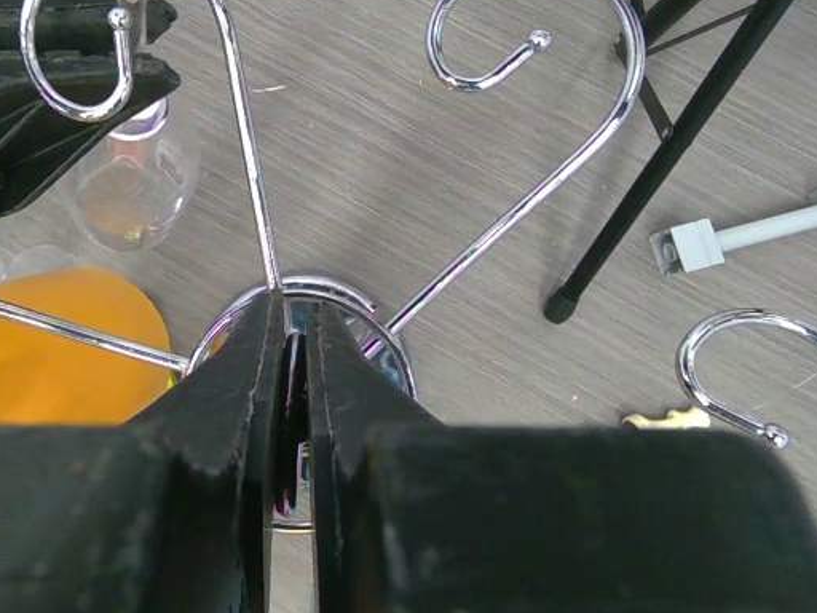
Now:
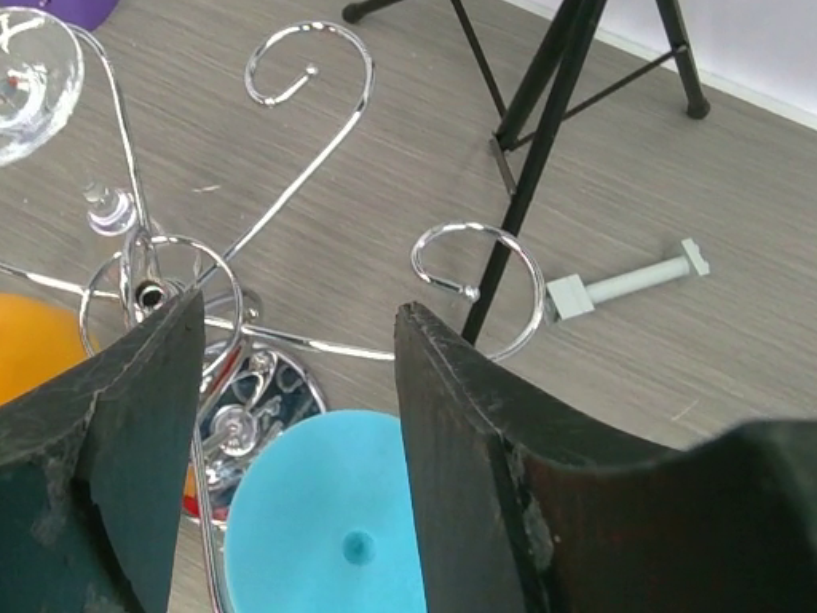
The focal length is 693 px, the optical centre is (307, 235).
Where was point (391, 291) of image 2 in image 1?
[483, 223]
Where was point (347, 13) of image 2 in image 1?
out of view
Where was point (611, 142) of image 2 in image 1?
[761, 50]
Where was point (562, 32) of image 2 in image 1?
out of view
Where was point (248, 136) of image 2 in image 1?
[319, 24]
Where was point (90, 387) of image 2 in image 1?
on the gripper
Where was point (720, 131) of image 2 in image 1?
out of view
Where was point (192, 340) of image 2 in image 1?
on the gripper
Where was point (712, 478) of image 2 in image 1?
on the gripper
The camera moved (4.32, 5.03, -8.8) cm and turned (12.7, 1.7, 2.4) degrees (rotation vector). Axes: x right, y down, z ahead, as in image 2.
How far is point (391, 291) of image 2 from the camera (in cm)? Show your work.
Match in image 1: (483, 223)
Lens distortion: small
Corrected for the turn = (483, 223) rotated by (-12.7, -1.7, -2.4) degrees = (467, 371)
Parallax in y = 371 - 291 = 80 px
Pixels from centre = 371 - 235 = 136 px
Depth = (focal length * move down - pixels from centre * move ahead) / parallax = (693 * 5.03 - 136 * (-8.8)) / 80 = (3485.79 - (-1196.8)) / 80 = 4682.59 / 80 = 58.5 cm
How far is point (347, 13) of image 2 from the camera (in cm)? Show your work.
Match in image 1: out of view, so can't triangulate
Depth ~ 68.3 cm
